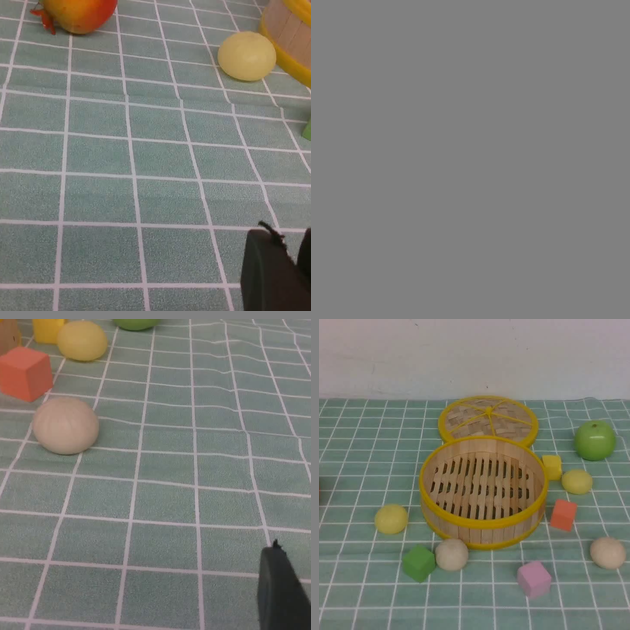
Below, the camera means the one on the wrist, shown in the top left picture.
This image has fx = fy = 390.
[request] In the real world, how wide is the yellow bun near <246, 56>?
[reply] 6 cm
